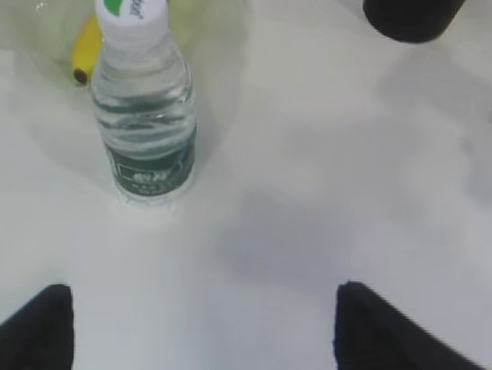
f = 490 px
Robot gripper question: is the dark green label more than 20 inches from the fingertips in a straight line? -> No
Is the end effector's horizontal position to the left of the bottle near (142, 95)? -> No
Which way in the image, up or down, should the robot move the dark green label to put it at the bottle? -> Up
